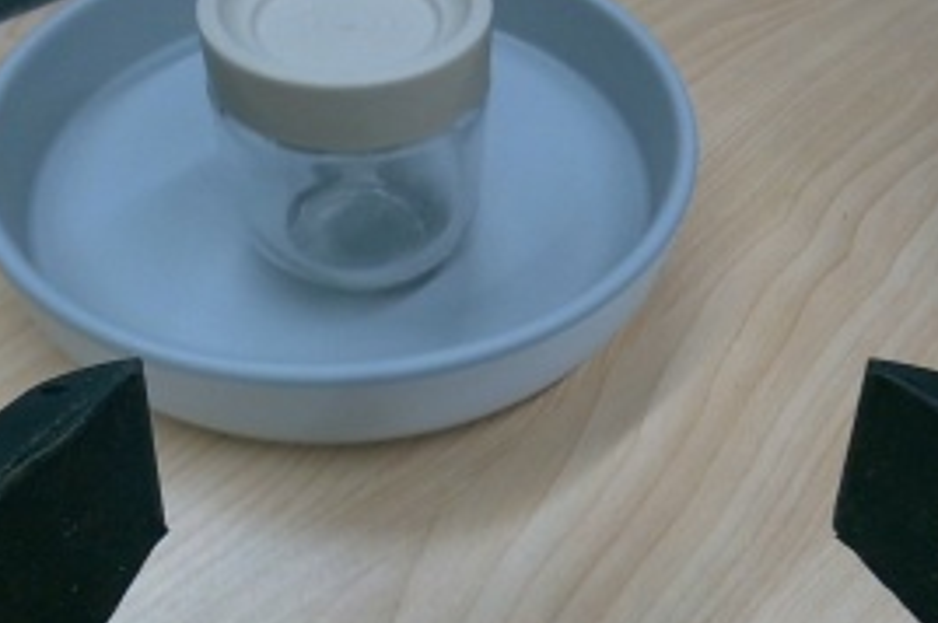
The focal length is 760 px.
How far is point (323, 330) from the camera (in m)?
0.252
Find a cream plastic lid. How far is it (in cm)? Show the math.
Pixel: (348, 47)
Edge pixels: (208, 59), (488, 59)
Apparent size = 488 − 208 = 280 px
Actual size ≈ 7.1 cm
Depth = focal length × actual size ÷ apparent size = 760 × 7.1 ÷ 280 = 19.3 cm
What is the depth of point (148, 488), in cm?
9.3
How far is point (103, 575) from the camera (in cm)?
8.3
